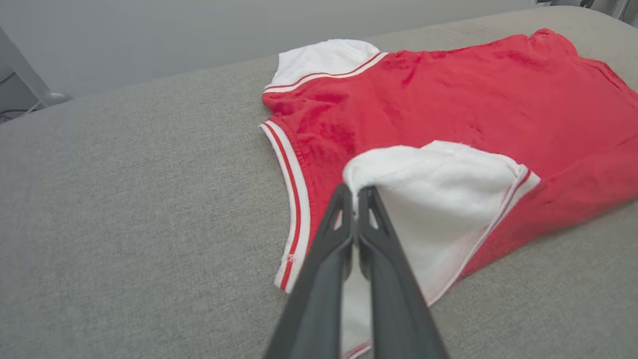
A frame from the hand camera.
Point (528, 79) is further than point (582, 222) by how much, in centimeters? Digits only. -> 10.8
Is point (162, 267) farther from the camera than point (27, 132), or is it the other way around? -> point (27, 132)
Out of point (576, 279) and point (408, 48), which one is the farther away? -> point (408, 48)
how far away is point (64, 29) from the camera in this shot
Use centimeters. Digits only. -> 49.9
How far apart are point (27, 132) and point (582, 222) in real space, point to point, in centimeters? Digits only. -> 55.2
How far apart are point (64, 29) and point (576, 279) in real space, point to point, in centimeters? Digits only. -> 75.8
